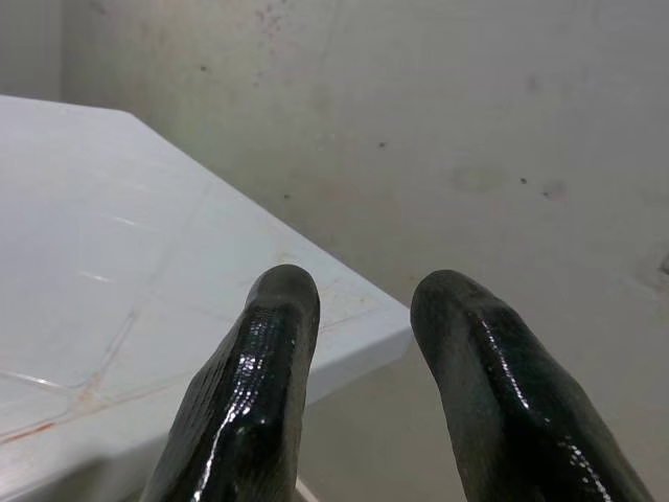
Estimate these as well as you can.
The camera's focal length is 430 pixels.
Which one's further back, the spot at pixel (351,46) or the spot at pixel (20,352)? The spot at pixel (351,46).
Is the spot at pixel (47,429) at less than 10 centimeters from the camera? No.
Is it the case that the spot at pixel (525,387) lies farther from the camera than the spot at pixel (564,90)? No.
